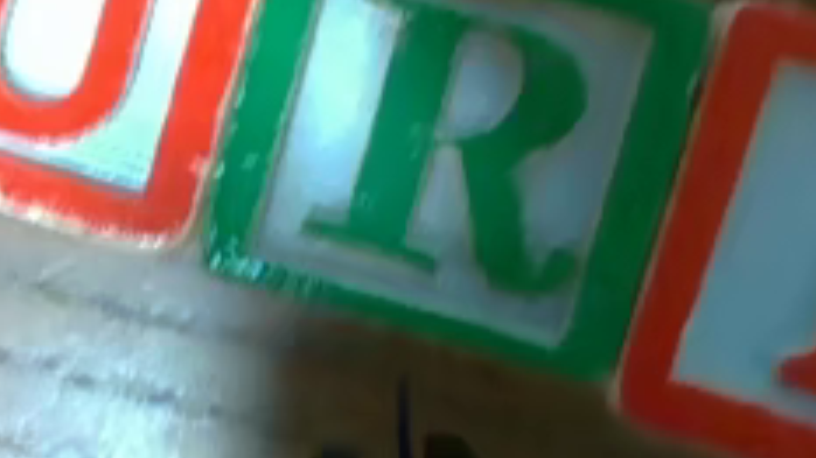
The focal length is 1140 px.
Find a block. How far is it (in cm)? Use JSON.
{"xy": [460, 117], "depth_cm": 7.7}
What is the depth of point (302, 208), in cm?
7.8
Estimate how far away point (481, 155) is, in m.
0.077
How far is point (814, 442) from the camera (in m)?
0.075
